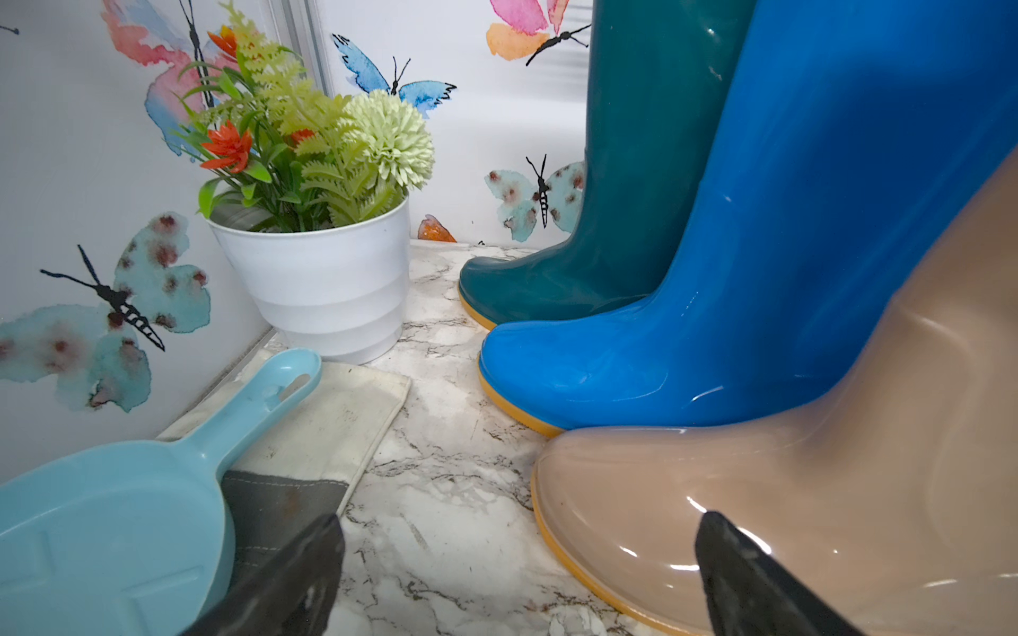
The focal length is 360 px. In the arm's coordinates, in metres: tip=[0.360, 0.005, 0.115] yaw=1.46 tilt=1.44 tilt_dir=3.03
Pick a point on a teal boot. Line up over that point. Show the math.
Teal boot: pixel (666, 47)
Going straight down, the gripper lands: below the image
Gap right in the image ≈ 0.077 m
Gap up in the image ≈ 0.190 m
Image right, in the arm's axes = (cos(yaw), sin(yaw)) = (cos(1.46), sin(1.46)) = (0.111, 0.994)
Image up, in the arm's axes = (-sin(yaw), cos(yaw)) = (-0.994, 0.111)
Move = gap right × image right + gap up × image up = 0.077 × (0.111, 0.994) + 0.190 × (-0.994, 0.111) = (-0.180, 0.098) m
New position = tip + move = (0.360, 0.005) + (-0.180, 0.098) = (0.180, 0.103) m
Length of the move = √((-0.180)² + 0.098²) = 0.205 m
Lined up already (within 0.02 m)? 0.205 ≥ 0.02, so no
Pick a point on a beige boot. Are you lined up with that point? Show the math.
Beige boot: pixel (867, 482)
Going straight down, the gripper lands: below the image
Gap right in the image ≈ 0.132 m
Gap up in the image ≈ 0.028 m
Image right, in the arm's axes = (cos(yaw), sin(yaw)) = (cos(1.46), sin(1.46)) = (0.111, 0.994)
Image up, in the arm's axes = (-sin(yaw), cos(yaw)) = (-0.994, 0.111)
Move = gap right × image right + gap up × image up = 0.132 × (0.111, 0.994) + 0.028 × (-0.994, 0.111) = (-0.013, 0.134) m
New position = tip + move = (0.360, 0.005) + (-0.013, 0.134) = (0.347, 0.139) m
Length of the move = √((-0.013)² + 0.134²) = 0.135 m
Lined up (within 0.02 m)? 0.135 ≥ 0.02, so no
